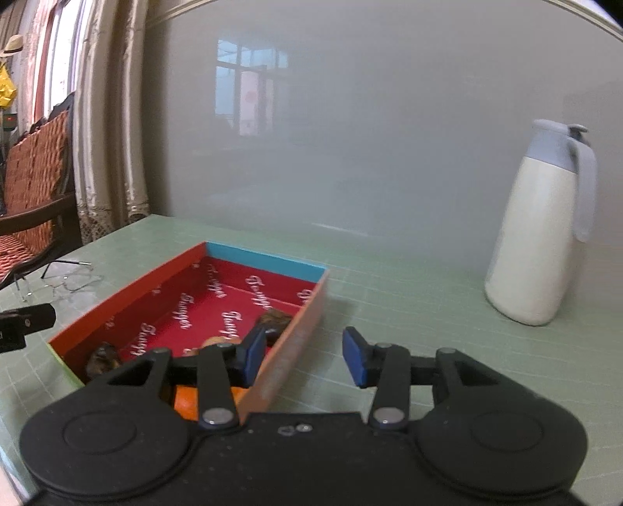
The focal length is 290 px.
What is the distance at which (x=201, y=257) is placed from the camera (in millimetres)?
359

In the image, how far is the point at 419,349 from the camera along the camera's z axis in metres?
0.28

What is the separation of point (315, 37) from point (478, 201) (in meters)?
0.40

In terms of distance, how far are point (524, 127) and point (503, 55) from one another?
0.12 m

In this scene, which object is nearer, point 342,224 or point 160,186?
point 342,224

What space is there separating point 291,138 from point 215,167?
0.19 meters

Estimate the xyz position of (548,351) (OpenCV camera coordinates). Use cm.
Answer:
(31.0, 11.0, 26.0)

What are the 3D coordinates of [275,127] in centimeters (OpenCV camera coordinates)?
(-5.5, -25.8, 50.0)

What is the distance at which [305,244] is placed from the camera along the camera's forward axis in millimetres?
527

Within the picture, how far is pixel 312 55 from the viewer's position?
0.41 meters

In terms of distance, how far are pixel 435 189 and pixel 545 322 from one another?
0.894 feet

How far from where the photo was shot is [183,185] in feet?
2.12

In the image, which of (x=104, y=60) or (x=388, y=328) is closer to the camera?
(x=388, y=328)

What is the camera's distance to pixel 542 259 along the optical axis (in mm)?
273

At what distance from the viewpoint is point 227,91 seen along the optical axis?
0.51 meters

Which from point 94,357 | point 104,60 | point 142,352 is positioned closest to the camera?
point 94,357

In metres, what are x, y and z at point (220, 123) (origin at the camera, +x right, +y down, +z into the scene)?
(-0.178, -0.299, 0.543)

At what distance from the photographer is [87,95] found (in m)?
0.47

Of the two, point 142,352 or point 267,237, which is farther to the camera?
point 267,237

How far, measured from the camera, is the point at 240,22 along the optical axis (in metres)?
0.43

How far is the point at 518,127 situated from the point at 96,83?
0.88 m

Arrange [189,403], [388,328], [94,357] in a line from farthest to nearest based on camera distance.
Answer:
[388,328] > [94,357] > [189,403]

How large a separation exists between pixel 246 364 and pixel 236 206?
1.796ft
